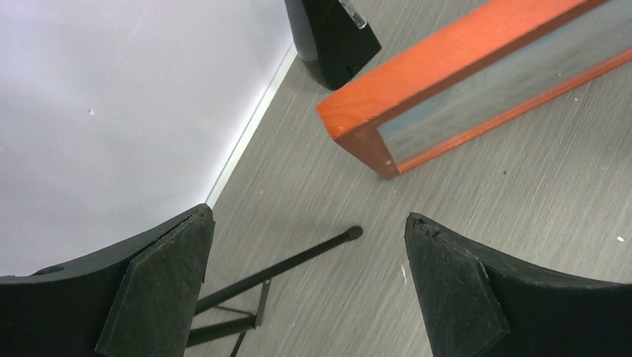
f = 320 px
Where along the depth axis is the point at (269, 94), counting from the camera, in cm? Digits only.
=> 57
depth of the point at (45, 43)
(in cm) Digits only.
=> 31
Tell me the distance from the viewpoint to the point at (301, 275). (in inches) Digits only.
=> 19
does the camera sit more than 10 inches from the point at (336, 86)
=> Yep.
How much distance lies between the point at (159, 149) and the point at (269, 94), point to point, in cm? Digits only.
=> 21
